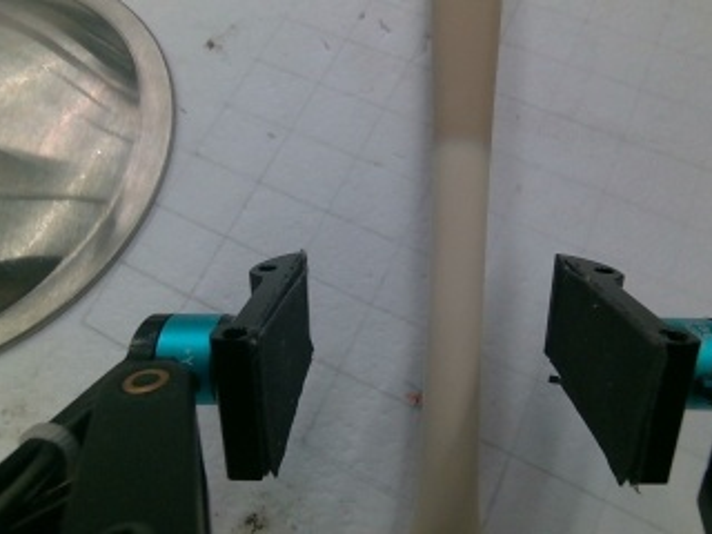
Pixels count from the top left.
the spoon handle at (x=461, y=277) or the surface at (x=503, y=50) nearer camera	The spoon handle at (x=461, y=277).
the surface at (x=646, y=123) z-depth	5.6 inches.
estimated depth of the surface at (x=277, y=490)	4.7 inches.
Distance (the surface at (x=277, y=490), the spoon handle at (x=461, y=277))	2.8 inches.
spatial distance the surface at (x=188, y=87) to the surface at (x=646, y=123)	5.8 inches.
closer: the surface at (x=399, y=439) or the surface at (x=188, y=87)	The surface at (x=399, y=439).
